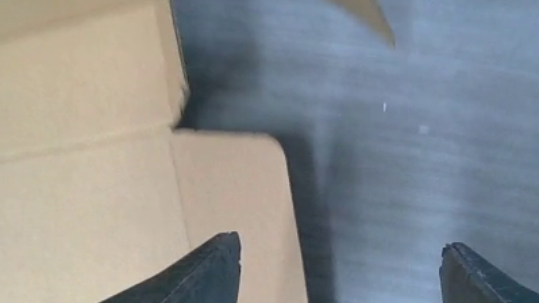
Prompt: Distance from the jaw tips to the cardboard at (58, 190) along the approach axis, in mm? Roughly is fine.
Response: 93

Prompt: Camera view: the cardboard at (58, 190) left or right of the gripper?
Response: left

